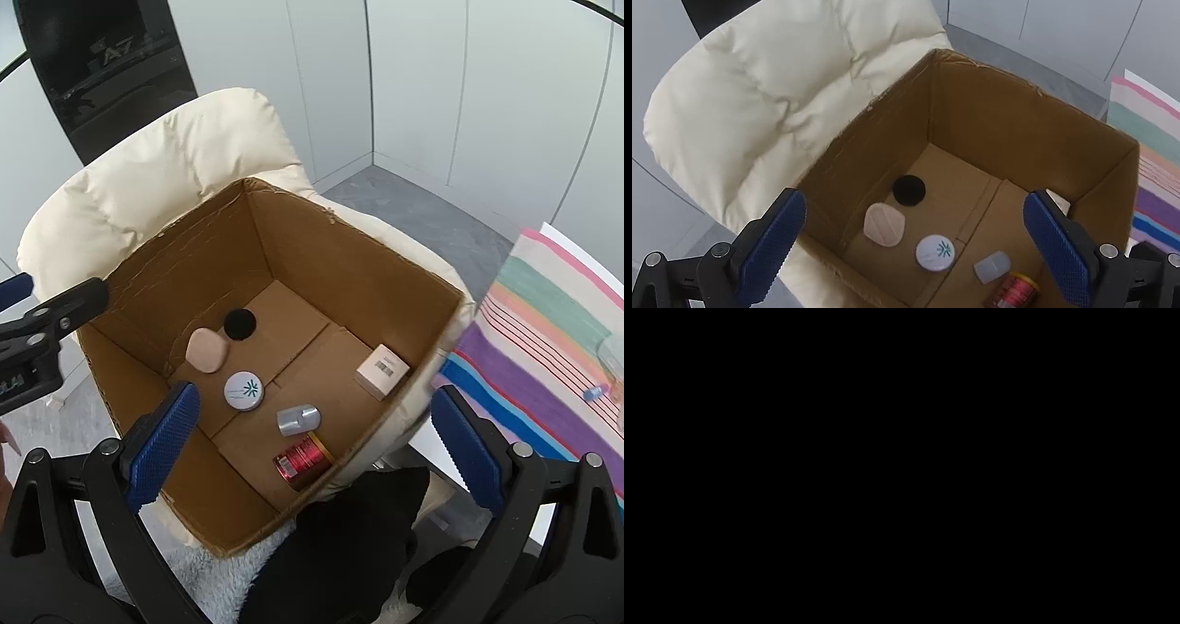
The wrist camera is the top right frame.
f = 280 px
**Question:** Planning a pinch grasp on the black disc at (909, 190): how wide is it? Tell me briefly.
**Answer:** 55 mm or so.

**Question:** How far from the camera would you say the white round tin at (936, 252) is? Tell me briefly.
**Answer:** Maybe 363 mm.

**Question:** what depth is the grey cap at (992, 266) at
Tell me briefly.
**Answer:** Estimated at 345 mm.

**Question:** the black disc at (909, 190) or the open cardboard box at (1010, 108) nearer to camera
Tell me briefly.
**Answer:** The open cardboard box, by the look of it.

